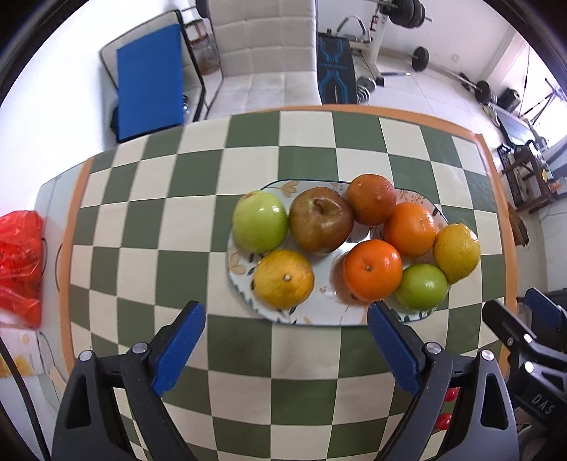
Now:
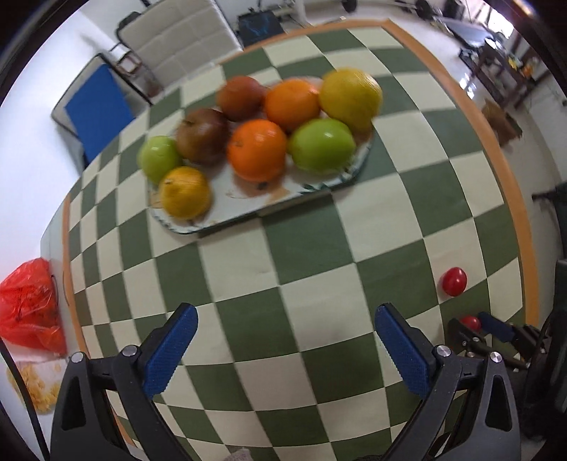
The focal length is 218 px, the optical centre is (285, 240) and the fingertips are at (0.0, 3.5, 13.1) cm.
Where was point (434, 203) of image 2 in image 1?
[460, 336]
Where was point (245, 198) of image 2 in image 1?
[338, 302]
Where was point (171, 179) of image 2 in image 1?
[289, 275]
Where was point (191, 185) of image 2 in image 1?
[304, 285]
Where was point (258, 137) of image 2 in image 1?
[386, 266]
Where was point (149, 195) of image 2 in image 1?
[222, 246]
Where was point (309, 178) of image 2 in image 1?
[399, 308]
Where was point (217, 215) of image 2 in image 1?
[309, 311]
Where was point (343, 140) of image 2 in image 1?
[440, 293]
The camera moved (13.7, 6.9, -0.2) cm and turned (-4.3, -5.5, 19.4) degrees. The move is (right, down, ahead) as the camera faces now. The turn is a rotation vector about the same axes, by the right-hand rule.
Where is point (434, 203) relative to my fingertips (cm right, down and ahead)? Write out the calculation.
In image 1: (460, 336)
Lens distortion: too large to triangulate
Estimated depth ≈ 19.5 cm
Right of the camera ≈ 16.4 cm
Down from the camera ≈ -4.1 cm
Offset = (right, down, depth) − fingertips = (16.4, -4.1, 19.5) − (0.0, 3.5, 13.1) = (16.4, -7.6, 6.4) cm
Between the fingers? no
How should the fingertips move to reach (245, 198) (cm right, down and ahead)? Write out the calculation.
In image 1: (338, 302)
Lens distortion: small
Without the rotation = (338, 302) rotated by (4.3, 5.5, -19.4) degrees = (375, 262)
Disparity in x = 375 − 245 = 130 px
Pixels from centre = 375 − 285 = 90 px
Depth = (focal length × move right − pixels from centre × move ahead) ÷ disparity = (218 × 13.7 − 90 × (-0.2)) ÷ 130 = (2986.6 − (-18)) ÷ 130 = 3004.6 ÷ 130 = 23.1 cm
Right of the camera ≈ -4.4 cm
Down from the camera ≈ -4.7 cm
Offset = (right, down, depth) − fingertips = (-4.4, -4.7, 23.1) − (0.0, 3.5, 13.1) = (-4.4, -8.2, 10.0) cm
Between the fingers? no
